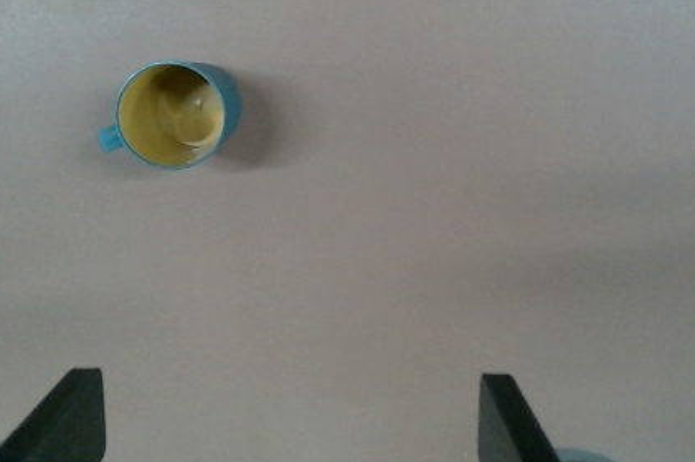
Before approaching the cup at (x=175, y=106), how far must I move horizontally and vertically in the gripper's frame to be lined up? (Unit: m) Move 0.130 m to the left and 0.055 m up.
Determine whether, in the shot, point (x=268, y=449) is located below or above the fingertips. Point (x=268, y=449) appears below the fingertips in the shot.
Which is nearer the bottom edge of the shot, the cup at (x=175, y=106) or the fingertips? The fingertips are nearer the bottom of the shot than the cup at (x=175, y=106).
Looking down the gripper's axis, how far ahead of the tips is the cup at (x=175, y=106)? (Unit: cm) About 41.2 cm.
